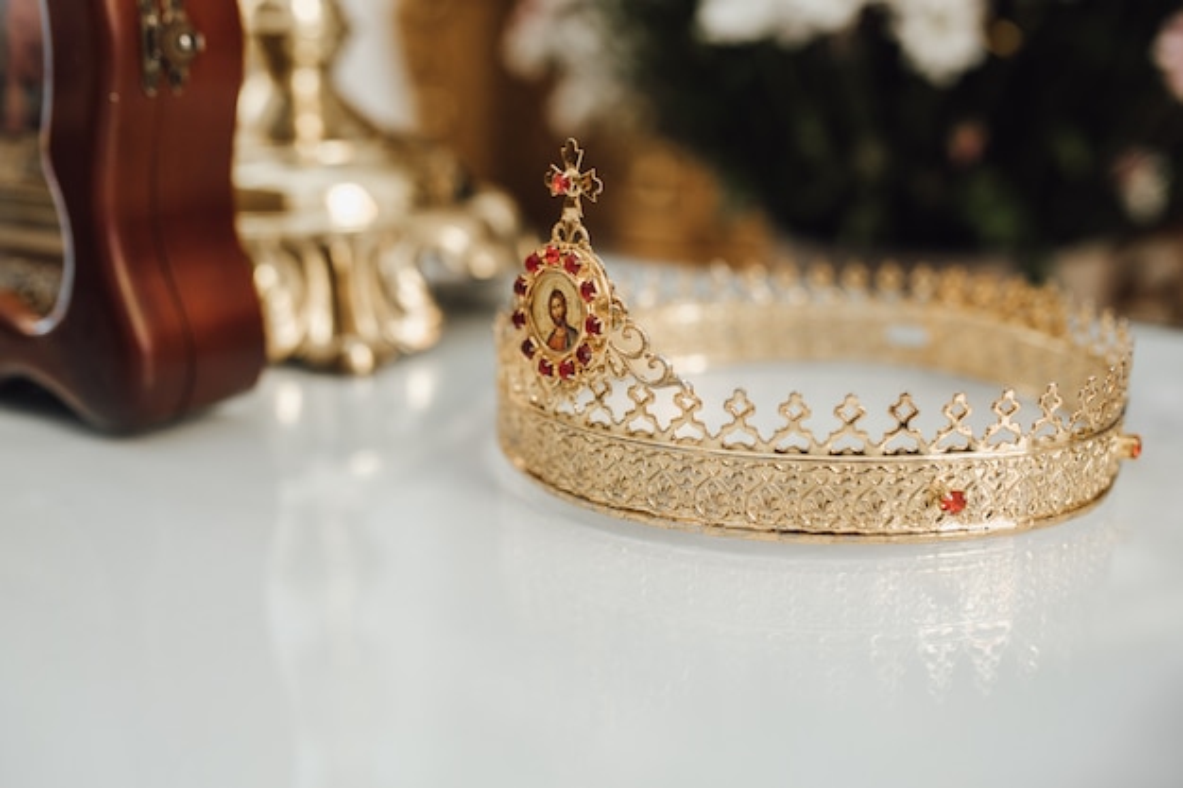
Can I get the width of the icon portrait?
The icon portrait is approximately 0.6 in in width.

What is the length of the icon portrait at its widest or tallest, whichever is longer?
In real life, the icon portrait is about 0.9 in long.

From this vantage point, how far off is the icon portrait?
In camera coordinates, the icon portrait has a depth of 23.7 in.

